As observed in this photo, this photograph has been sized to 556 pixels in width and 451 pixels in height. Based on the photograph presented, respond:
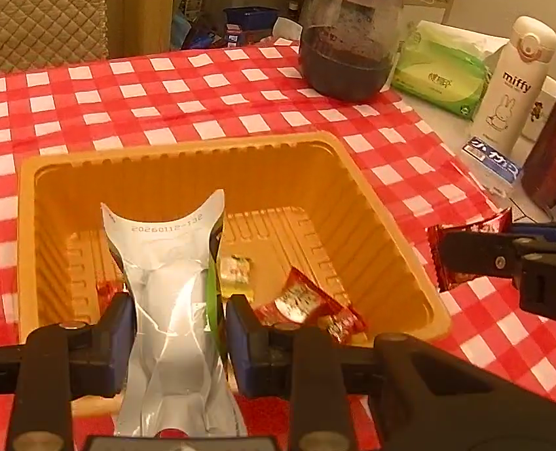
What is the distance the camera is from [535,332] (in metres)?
0.413

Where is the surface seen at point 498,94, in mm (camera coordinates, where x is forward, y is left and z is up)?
(566, -289, 157)

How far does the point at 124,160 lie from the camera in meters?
0.364

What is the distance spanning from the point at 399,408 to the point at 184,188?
0.340 meters

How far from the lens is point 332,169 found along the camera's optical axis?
1.391 ft

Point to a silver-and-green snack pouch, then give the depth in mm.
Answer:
(172,270), 157 mm

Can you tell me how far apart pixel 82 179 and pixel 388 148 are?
0.352 m

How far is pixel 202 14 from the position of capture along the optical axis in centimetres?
133.6

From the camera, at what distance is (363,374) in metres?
0.098

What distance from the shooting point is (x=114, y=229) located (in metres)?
0.165

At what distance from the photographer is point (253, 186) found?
424 millimetres

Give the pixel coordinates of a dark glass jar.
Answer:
[352, 34]

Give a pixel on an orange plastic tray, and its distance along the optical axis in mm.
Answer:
(378, 204), 385 mm

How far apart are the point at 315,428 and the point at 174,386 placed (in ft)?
0.255

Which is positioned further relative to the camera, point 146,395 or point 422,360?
point 146,395

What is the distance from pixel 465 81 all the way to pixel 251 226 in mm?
417

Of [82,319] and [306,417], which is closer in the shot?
[306,417]

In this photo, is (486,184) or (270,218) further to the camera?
(486,184)

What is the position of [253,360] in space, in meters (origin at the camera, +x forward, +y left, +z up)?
(0.103, 0.005, -0.029)

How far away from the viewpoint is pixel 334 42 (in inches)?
22.09
